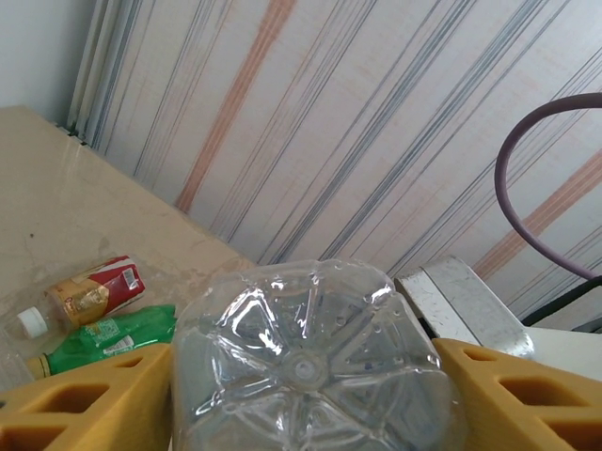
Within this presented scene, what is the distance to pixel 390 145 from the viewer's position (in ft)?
1.958

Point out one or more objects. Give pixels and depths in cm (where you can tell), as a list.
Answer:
- green bottle (108, 341): 40.1 cm
- clear bottle (310, 349)
- red-labelled bottle (95, 290): 40.8 cm

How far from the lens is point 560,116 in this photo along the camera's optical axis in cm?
52.1

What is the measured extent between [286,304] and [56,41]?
2.564 ft

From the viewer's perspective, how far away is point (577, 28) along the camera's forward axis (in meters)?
0.477

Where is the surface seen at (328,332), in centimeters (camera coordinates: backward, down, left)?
(-8.0, 2.4, -0.7)

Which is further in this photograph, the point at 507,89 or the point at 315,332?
the point at 507,89

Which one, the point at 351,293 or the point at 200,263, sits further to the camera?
the point at 200,263

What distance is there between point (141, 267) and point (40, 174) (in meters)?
0.222

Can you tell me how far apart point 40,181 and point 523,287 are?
809 millimetres

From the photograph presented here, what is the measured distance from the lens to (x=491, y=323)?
10.4 cm

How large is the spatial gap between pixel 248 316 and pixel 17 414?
4.3 centimetres

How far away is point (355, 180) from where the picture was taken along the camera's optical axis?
63.6 centimetres

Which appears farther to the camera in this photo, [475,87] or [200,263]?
[200,263]

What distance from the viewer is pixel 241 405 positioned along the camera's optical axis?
6.9 cm

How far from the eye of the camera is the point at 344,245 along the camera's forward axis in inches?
27.17

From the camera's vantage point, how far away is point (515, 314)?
65.8 cm

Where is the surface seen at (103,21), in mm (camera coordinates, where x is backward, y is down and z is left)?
(-620, -346, 331)
